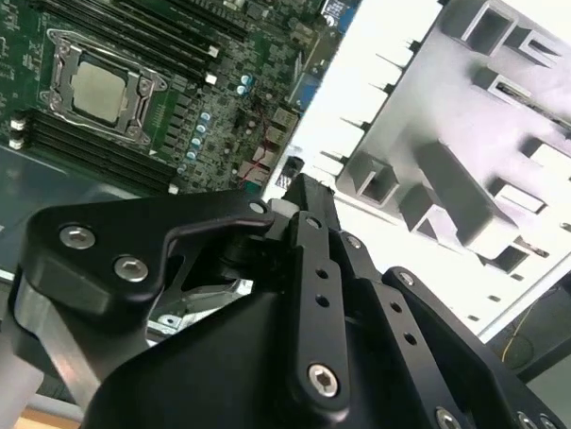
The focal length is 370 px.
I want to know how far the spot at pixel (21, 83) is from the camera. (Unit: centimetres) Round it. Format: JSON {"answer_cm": 33}
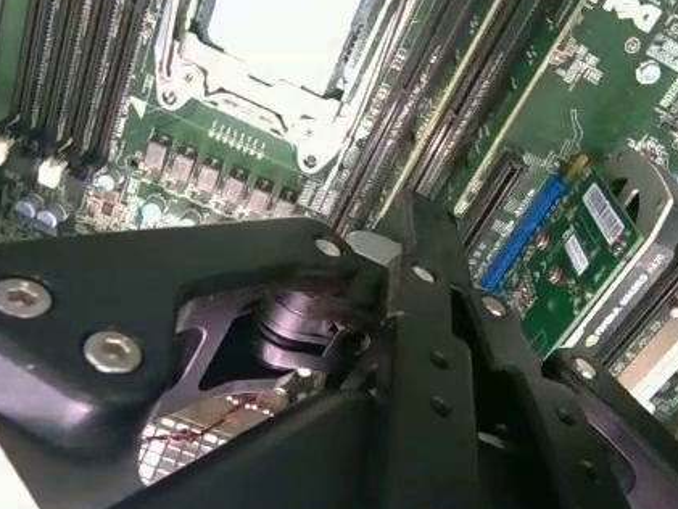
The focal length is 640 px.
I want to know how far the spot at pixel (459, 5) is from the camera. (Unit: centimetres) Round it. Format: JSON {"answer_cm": 21}
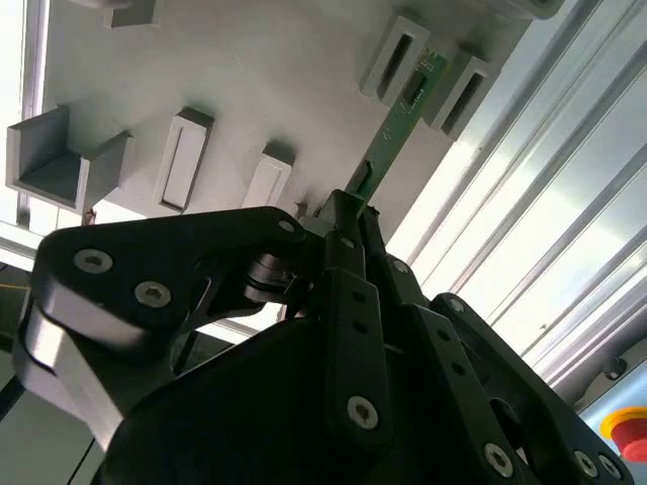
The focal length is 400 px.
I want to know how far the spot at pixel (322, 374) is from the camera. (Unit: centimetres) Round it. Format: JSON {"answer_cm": 7}
